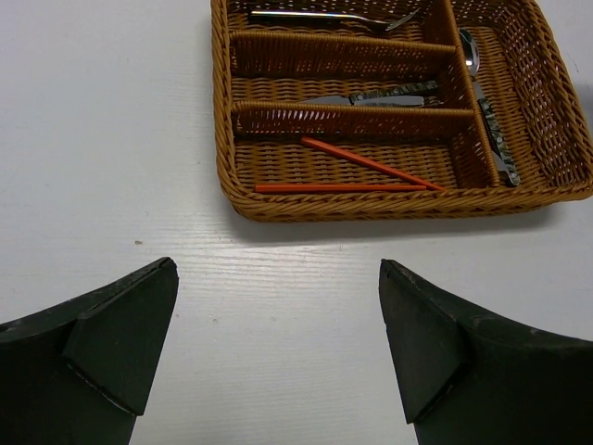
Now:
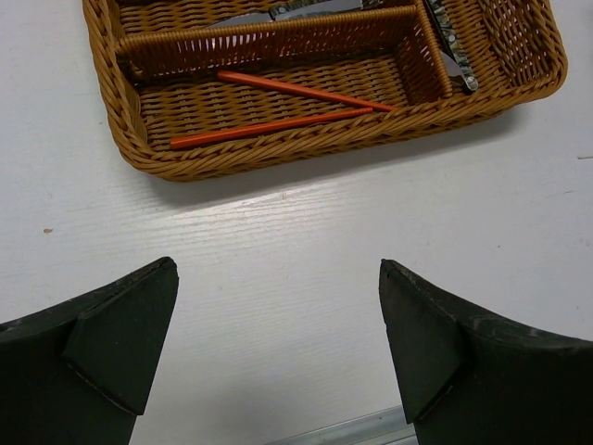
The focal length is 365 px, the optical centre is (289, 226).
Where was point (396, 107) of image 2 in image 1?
[446, 188]
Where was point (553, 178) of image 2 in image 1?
[586, 274]
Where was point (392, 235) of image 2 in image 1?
hidden
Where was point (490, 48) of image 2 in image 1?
[532, 153]
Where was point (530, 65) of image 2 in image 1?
[568, 171]
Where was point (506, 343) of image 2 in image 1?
on the gripper
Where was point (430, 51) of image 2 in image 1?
[482, 147]
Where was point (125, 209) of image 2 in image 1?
[205, 235]
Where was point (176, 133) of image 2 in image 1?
[259, 181]
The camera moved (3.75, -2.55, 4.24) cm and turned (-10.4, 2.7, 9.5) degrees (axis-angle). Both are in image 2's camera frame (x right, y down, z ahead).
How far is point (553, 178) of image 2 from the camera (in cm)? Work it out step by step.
Match in image 1: (586, 274)
Lens distortion: small
Without the rotation = (586, 274) rotated by (10.4, -2.7, -9.5) degrees = (558, 161)
Disparity in y = 161 - 178 = -17 px
Pixels from centre = 161 - 226 = -65 px
Depth = (focal length * move down - pixels from centre * move ahead) / disparity = (365 * (-2.55) - (-65) * 4.24) / (-17) = (-930.75 - (-275.6)) / (-17) = -655.15 / (-17) = 38.5 cm
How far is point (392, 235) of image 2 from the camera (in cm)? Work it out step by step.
Match in image 1: hidden, so can't triangulate
Depth by eye ≈ 33.9 cm
